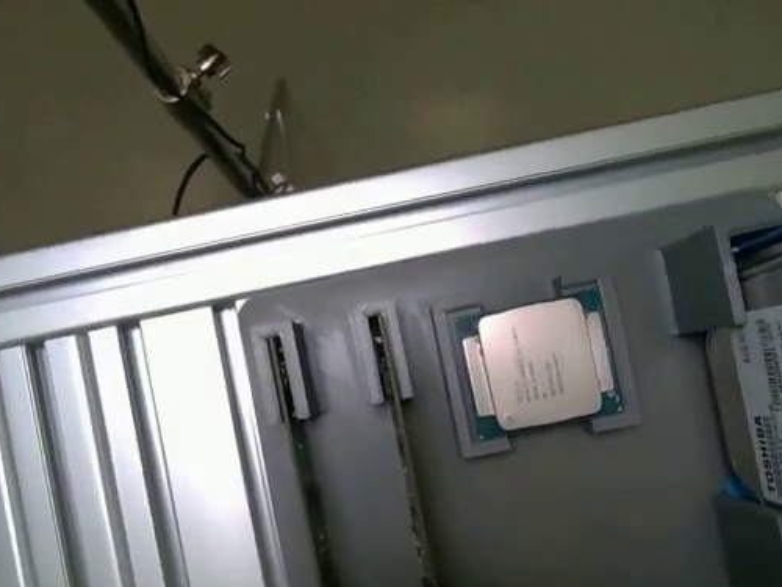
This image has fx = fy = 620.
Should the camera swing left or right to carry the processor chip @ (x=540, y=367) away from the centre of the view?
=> left
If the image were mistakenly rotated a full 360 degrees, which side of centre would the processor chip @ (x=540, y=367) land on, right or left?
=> right
